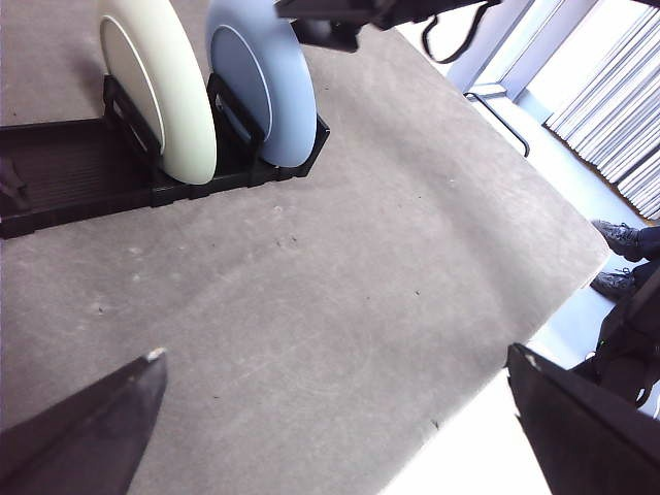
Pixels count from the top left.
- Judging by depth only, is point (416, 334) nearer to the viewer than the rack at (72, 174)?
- No.
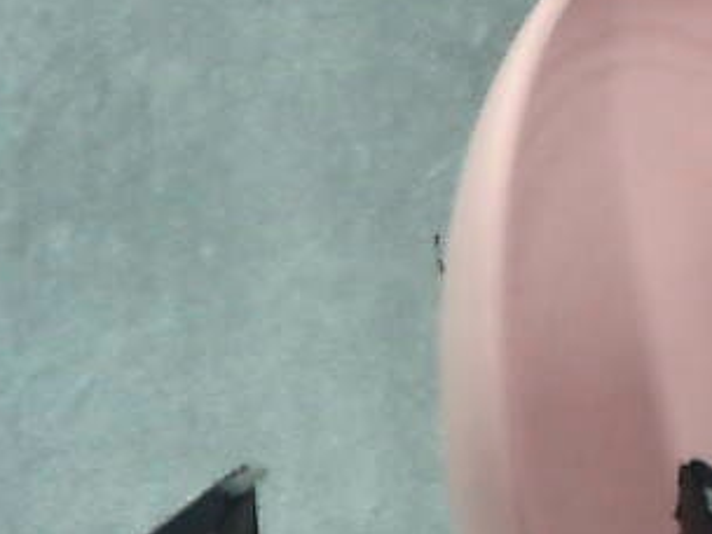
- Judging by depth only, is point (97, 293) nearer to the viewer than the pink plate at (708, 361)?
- No.
